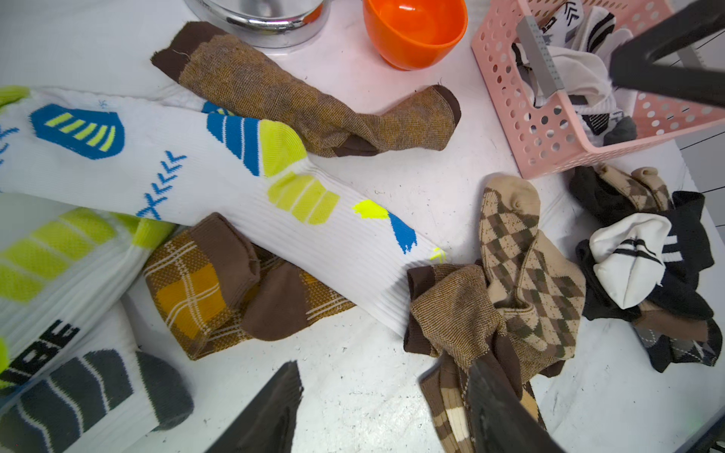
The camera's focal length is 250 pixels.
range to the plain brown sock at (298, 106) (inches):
8.3
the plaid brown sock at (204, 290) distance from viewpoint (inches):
6.7
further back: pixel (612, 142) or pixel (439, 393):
pixel (612, 142)
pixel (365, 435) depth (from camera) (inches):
8.0
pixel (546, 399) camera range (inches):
10.0
